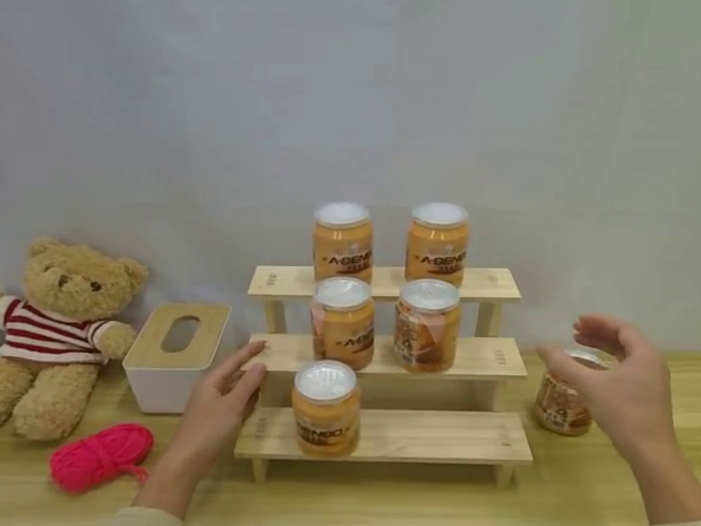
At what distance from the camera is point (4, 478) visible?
56.4 cm

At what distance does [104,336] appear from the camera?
0.673 m

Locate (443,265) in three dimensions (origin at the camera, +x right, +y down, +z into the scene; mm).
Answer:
(98, 3, 571)

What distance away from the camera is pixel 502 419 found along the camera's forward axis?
564mm

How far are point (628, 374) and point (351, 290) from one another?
25.5cm

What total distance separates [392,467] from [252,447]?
0.150m

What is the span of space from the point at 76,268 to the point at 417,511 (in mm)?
504

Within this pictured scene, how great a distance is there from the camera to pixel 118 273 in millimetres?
692

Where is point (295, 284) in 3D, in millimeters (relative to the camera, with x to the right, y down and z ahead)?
(-62, 27, 618)

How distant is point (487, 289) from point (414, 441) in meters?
0.197

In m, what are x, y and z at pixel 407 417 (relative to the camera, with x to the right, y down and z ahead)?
(0.061, 0.180, 0.569)

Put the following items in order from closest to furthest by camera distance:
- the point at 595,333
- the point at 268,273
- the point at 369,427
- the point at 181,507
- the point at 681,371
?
the point at 181,507
the point at 595,333
the point at 369,427
the point at 268,273
the point at 681,371

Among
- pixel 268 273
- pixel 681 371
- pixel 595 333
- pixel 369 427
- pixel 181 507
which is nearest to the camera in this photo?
pixel 181 507

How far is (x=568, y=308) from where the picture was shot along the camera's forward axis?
73.4cm

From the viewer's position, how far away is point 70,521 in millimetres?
532

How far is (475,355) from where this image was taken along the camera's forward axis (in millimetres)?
588

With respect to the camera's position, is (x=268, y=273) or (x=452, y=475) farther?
(x=268, y=273)

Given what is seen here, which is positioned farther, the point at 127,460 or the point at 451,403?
the point at 451,403

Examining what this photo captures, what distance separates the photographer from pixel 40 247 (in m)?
0.691

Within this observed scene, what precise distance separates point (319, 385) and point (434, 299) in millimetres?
144

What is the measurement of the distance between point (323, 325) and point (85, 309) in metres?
0.330

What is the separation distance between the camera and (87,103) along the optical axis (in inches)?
25.84

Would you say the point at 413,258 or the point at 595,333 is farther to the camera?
the point at 413,258
